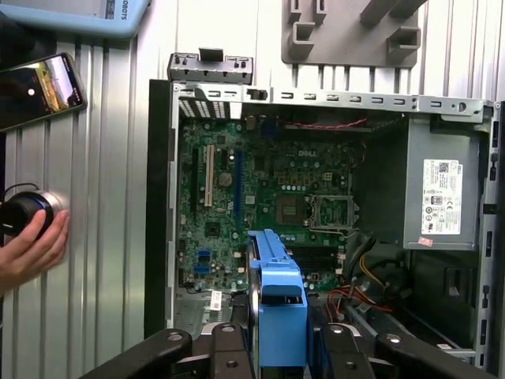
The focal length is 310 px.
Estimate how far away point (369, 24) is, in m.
0.467
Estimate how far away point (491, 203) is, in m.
0.316
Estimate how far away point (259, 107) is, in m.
0.330
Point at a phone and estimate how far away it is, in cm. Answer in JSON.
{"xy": [39, 90], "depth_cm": 43.8}
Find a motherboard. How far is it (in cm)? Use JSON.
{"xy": [253, 175], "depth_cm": 45.2}
